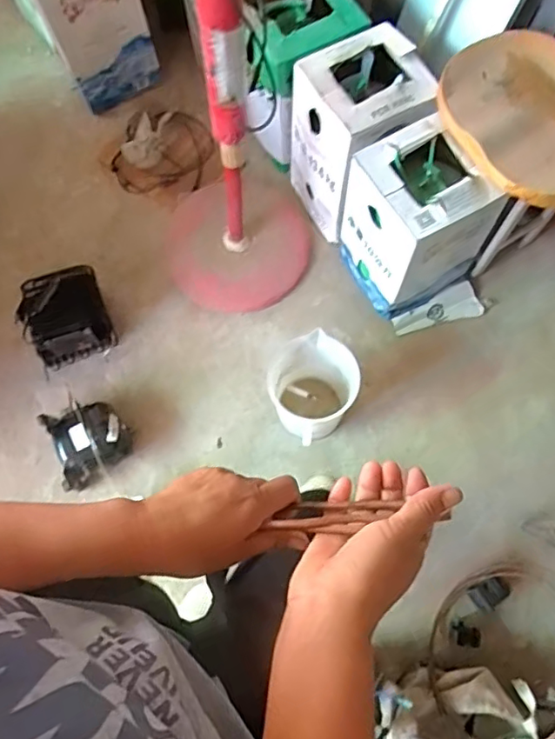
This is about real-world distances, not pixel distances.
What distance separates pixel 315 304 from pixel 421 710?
37.57 inches

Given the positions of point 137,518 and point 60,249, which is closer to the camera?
point 137,518

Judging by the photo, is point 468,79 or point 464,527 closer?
point 468,79

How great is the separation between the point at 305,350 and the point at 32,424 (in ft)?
2.39

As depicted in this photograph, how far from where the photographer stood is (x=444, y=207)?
1134 millimetres

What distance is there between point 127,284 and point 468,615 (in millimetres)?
1173

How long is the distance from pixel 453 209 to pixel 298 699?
102.0 centimetres

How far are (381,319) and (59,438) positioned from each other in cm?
85.4

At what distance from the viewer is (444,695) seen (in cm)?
113.1

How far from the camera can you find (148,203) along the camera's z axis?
1653mm

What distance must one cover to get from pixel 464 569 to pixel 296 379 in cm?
58.8

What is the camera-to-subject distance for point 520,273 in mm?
1488

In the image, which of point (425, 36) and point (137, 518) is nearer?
point (137, 518)

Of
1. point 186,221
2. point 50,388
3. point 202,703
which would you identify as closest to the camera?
point 202,703

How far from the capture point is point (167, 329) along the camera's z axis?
4.985ft

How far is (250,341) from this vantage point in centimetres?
156.0

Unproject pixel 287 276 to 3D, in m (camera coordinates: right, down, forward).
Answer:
(0.027, -0.248, 1.513)

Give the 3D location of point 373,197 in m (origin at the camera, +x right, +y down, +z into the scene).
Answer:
(0.203, -0.362, 1.193)

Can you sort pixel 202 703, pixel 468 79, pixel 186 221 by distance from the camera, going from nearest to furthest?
1. pixel 202 703
2. pixel 468 79
3. pixel 186 221

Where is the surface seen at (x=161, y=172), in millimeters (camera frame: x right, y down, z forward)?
(-336, -570, 1636)

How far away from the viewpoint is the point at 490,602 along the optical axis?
121.7 centimetres

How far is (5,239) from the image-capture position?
5.571 ft

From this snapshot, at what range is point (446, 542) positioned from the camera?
1.32 m
